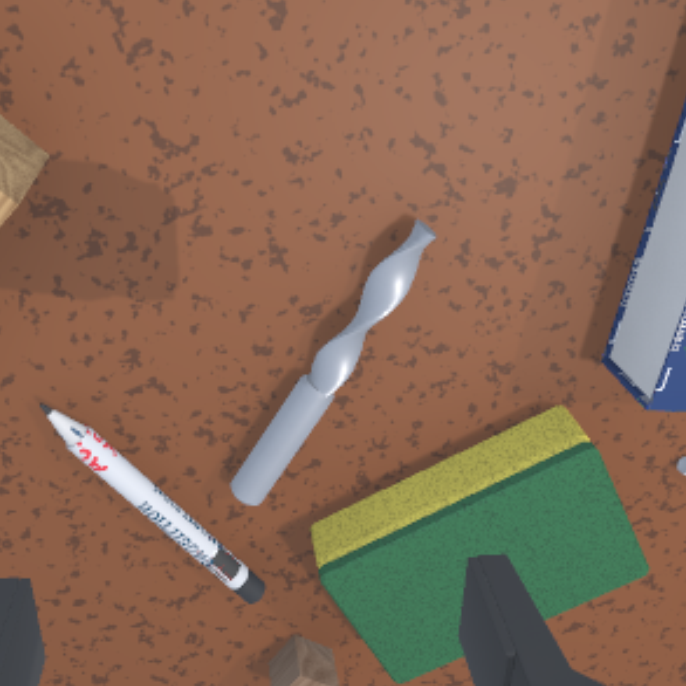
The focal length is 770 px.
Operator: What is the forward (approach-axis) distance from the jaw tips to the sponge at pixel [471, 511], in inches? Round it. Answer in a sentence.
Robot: Moving straight along its axis, the tool tip reaches the level of the sponge at pixel [471, 511] after 4 in.
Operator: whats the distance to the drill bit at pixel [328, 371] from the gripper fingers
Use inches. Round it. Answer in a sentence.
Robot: Measured at the fingertips, my distance to the drill bit at pixel [328, 371] is 5 in.
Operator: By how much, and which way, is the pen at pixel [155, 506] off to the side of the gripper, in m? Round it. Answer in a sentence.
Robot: The sideways correction needed to align the end effector with the pen at pixel [155, 506] is 0.03 m left.
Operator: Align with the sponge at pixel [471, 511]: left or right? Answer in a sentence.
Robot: Compared with the jaws, the sponge at pixel [471, 511] is off to the right.
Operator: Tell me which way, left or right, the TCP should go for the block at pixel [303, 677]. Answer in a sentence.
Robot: To reach the block at pixel [303, 677], the hand has to go right.
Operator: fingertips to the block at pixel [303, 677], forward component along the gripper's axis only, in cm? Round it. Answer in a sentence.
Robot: Only counting the approach direction, the block at pixel [303, 677] is forward of the fingertip plane by 10 cm.
